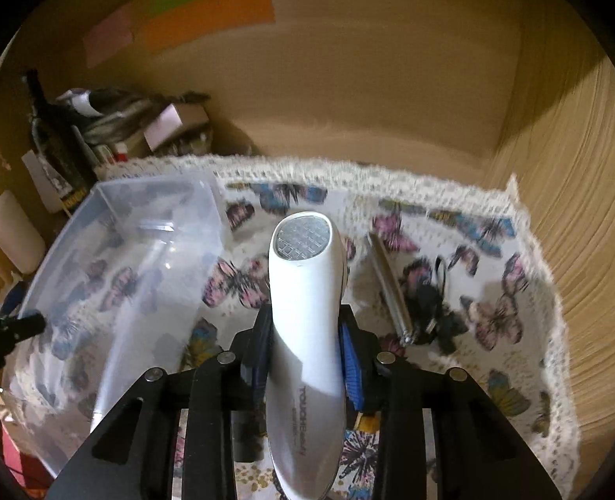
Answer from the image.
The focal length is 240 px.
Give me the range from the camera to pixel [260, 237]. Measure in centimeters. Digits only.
22.9
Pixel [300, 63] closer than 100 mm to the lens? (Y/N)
N.
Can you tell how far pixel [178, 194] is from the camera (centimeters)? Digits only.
18.8
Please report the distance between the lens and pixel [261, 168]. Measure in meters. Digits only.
0.275
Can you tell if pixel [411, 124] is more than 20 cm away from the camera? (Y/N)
Y.
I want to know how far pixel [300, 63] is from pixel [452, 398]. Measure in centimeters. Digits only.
33.9
